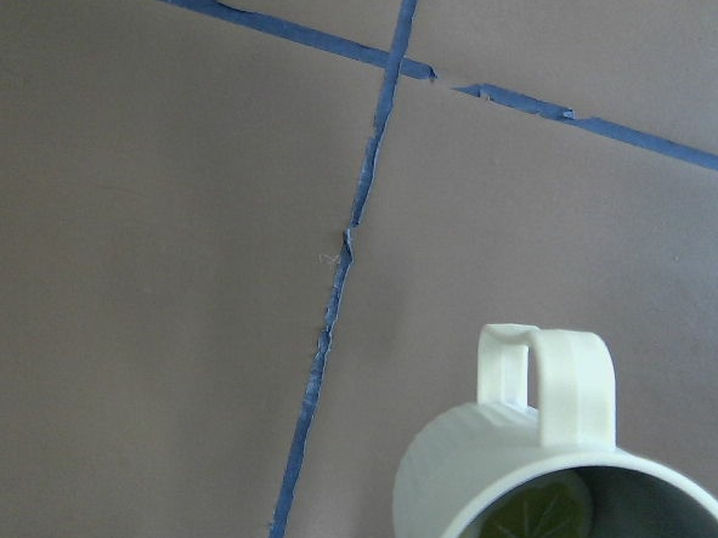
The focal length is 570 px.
<question>Range to the lemon located at <527, 524>?</question>
<answer>21.2 centimeters</answer>
<question>In this picture, how far from the camera is the cup located at <492, 469>?</question>
<answer>18.0 centimeters</answer>
<question>Guess how far the spot at pixel <97, 508> is from the lens.</question>
<answer>35.6 centimeters</answer>
<question>I want to know how far the spot at pixel <504, 361> is from the camera.</question>
<answer>24.7 centimeters</answer>
<question>What distance separates the spot at pixel <554, 100> from the camera?</question>
<answer>36.9 centimeters</answer>
<question>How much distance separates the camera from the spot at pixel <201, 352>?</question>
<answer>35.3 centimeters</answer>
